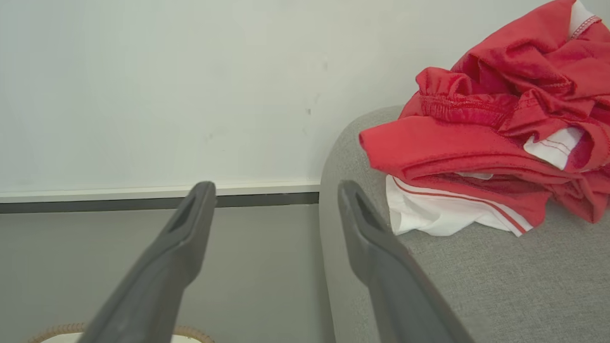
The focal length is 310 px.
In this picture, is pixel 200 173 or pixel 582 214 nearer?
pixel 582 214

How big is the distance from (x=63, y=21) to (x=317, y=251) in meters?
0.62

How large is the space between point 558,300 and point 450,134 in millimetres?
140

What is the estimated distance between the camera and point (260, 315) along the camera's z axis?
54.6 centimetres

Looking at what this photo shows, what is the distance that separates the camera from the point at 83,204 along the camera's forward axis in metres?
0.71

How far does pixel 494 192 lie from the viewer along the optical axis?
25.5cm

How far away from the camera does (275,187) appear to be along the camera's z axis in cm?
68.8

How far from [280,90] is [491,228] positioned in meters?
0.41

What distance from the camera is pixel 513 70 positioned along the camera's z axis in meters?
0.24

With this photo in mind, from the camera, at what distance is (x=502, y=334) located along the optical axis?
8.00 inches

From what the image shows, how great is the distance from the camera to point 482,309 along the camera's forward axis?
218 mm

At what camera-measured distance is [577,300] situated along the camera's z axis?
208 millimetres

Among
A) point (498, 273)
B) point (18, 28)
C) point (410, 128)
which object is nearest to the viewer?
point (498, 273)

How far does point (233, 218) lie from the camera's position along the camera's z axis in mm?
718

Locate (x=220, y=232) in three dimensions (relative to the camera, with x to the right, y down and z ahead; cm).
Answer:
(-19.3, 14.0, 68.4)

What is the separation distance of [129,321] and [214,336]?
53.7 cm

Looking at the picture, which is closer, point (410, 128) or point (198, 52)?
point (410, 128)

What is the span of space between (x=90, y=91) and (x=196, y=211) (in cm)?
59.9

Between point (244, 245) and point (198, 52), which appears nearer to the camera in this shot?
point (198, 52)

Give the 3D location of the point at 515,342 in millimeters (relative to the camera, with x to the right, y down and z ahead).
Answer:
(139, 112, 198)

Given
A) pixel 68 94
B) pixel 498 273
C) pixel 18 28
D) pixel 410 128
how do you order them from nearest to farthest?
pixel 498 273 → pixel 410 128 → pixel 18 28 → pixel 68 94

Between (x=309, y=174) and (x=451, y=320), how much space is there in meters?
0.62

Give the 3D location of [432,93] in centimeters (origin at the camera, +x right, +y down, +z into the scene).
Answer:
(11.1, -6.7, 27.4)
